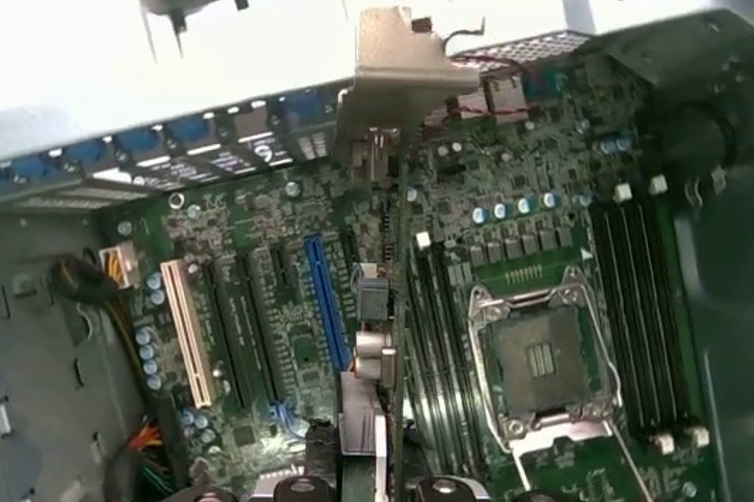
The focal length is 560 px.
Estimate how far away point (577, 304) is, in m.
0.326
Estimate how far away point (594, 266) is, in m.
0.325
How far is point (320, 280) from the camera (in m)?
0.318
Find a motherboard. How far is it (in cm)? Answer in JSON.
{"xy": [549, 369], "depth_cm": 33.0}
